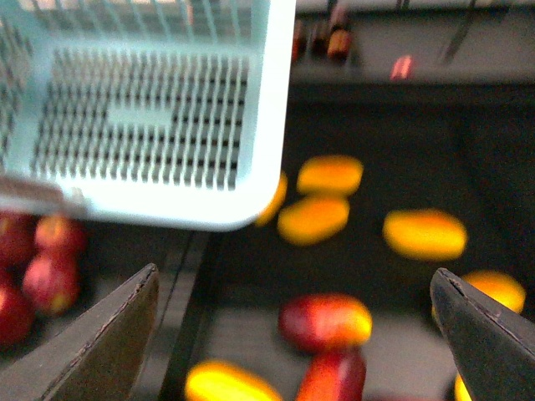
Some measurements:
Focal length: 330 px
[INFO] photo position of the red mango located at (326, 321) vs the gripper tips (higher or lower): Lower.
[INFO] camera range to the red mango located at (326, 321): 16.4 in.
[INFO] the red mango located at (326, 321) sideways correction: Right: 2.6 in.
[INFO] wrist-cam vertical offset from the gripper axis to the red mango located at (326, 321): Down: 10.5 in.
